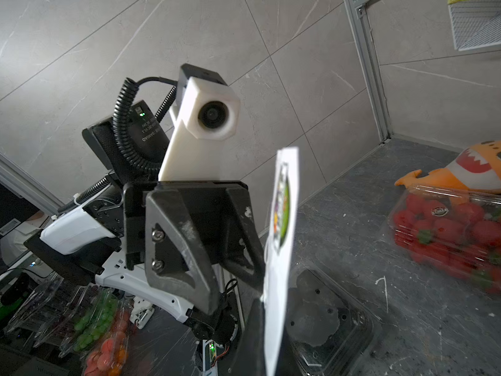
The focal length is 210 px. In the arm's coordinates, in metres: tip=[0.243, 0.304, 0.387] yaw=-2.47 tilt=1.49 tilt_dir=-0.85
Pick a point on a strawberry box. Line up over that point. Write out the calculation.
Strawberry box: pixel (466, 232)
Spot straight below the gripper: below the picture
Offset right in the picture ≈ 0.229 m
Offset up in the picture ≈ 0.223 m
Picture right, in the arm's axes = (cos(yaw), sin(yaw)) = (cos(-2.47), sin(-2.47)) = (-0.783, -0.622)
Picture up, in the arm's axes = (-sin(yaw), cos(yaw)) = (0.622, -0.783)
Move = offset right * picture right + offset up * picture up = 0.229 * (-0.783, -0.622) + 0.223 * (0.622, -0.783) = (-0.041, -0.317) m
Target = tip + move = (0.243, 0.304) + (-0.041, -0.317) = (0.202, -0.013) m
Distance to move = sqrt((-0.041)^2 + (-0.317)^2) = 0.320 m
Lined up before the move (within 0.02 m)? 0.320 >= 0.02, so no
